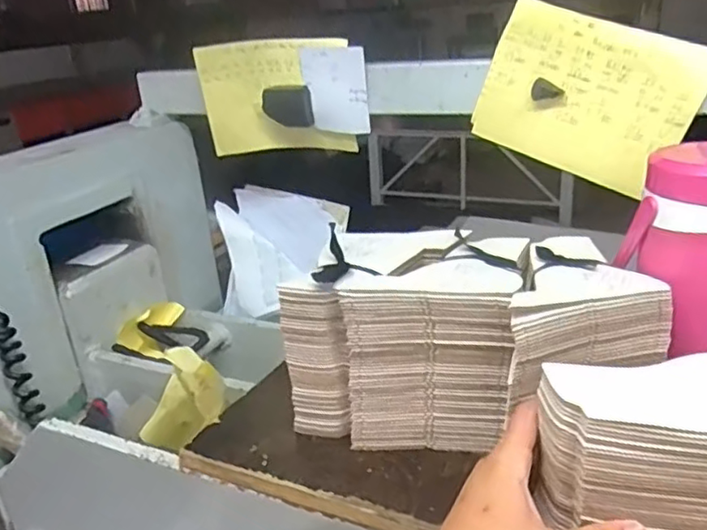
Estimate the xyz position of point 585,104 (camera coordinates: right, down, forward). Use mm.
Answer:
(257, -178, 697)

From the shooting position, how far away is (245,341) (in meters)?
0.903

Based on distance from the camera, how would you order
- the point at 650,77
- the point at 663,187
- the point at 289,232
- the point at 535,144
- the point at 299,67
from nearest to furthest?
the point at 663,187, the point at 650,77, the point at 535,144, the point at 299,67, the point at 289,232

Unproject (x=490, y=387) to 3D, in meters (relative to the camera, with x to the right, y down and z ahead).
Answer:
(0.113, 0.102, 0.523)

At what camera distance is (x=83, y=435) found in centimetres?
63.9

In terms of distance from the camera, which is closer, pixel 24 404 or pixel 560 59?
pixel 560 59

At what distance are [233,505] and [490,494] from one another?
532 mm

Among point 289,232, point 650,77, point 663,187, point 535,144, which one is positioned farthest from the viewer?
point 289,232

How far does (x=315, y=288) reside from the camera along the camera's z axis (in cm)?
52.4

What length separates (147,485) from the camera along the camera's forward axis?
2.648 feet

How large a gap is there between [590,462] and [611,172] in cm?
41.7

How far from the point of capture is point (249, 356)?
914mm

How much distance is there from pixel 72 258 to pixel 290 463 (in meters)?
0.476

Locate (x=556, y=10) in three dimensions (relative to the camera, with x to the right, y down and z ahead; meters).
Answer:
(0.216, -0.271, 0.672)

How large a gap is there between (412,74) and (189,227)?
18.13 inches

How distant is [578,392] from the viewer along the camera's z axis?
39.4 centimetres

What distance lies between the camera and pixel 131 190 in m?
0.910

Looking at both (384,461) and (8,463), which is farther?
(8,463)

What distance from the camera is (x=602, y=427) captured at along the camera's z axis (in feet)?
1.224

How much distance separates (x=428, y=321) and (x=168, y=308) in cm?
52.5

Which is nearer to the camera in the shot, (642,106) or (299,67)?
(642,106)

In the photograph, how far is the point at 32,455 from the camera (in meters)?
0.724

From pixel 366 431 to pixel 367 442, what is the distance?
0.010 metres
